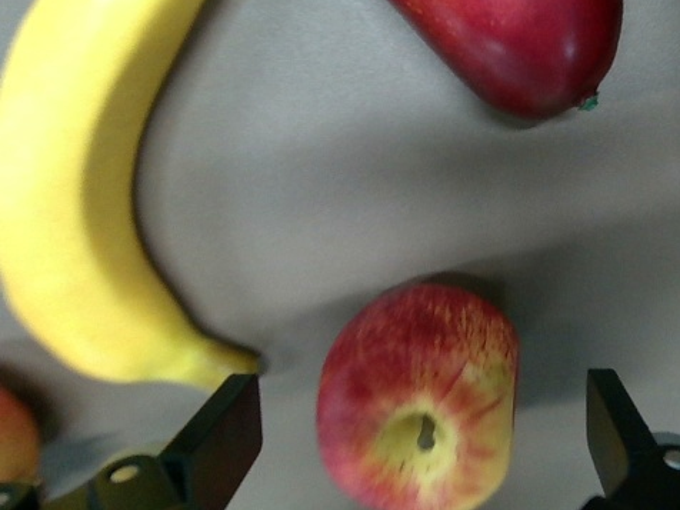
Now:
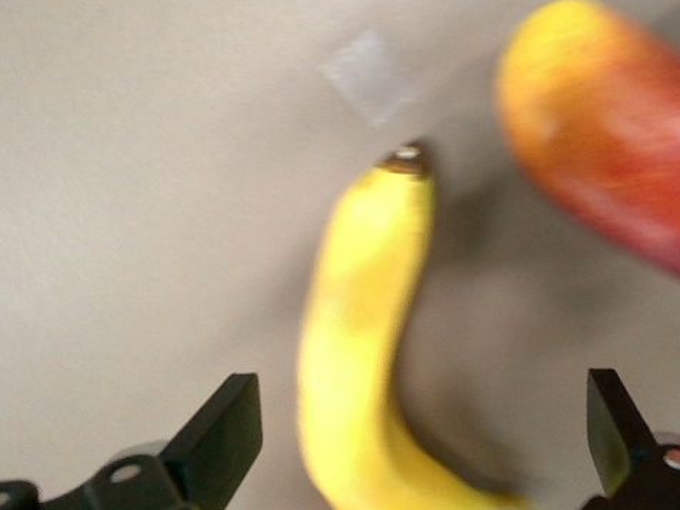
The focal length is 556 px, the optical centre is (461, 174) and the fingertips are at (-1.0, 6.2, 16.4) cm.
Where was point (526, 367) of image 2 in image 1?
[297, 193]
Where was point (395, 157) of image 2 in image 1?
out of view
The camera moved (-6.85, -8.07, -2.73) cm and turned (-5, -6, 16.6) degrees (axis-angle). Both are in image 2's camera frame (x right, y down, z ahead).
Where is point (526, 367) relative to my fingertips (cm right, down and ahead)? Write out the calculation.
Match in image 1: (297, 193)
Lens distortion: small
Corrected for the turn = (297, 193) rotated by (5, 6, -16.6) degrees = (363, 182)
Disparity in y = 182 − 367 = -185 px
Pixels from centre = 182 − 174 = 8 px
Depth = (focal length × move down − pixels from centre × move ahead) / disparity = (556 × (-8.07) − 8 × (-2.73)) / (-185) = (-4486.92 − (-21.84)) / (-185) = -4465.08 / (-185) = 24.1 cm
Right of the camera = (x − centre x) × depth / focal length = (526 − 461) × 24.1 / 556 = 2.8 cm
Down from the camera = (y − centre y) × depth / focal length = (367 − 174) × 24.1 / 556 = 8.4 cm
Offset = (right, down, depth) − fingertips = (2.8, 8.4, 24.1) − (-1.0, 6.2, 16.4) = (3.8, 2.2, 7.7) cm
Between the fingers? no
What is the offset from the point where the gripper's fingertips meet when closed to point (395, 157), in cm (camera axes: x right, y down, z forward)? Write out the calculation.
Match in image 1: out of view, so can't triangulate
Depth by eye ≈ 19.6 cm
Right of the camera = (x − centre x) × depth / focal length = (395 − 461) × 19.6 / 556 = -2.3 cm
Down from the camera = (y − centre y) × depth / focal length = (157 − 174) × 19.6 / 556 = -0.6 cm
Offset = (right, down, depth) − fingertips = (-2.3, -0.6, 19.6) − (-1.0, 6.2, 16.4) = (-1.3, -6.8, 3.2) cm
Between the fingers? no
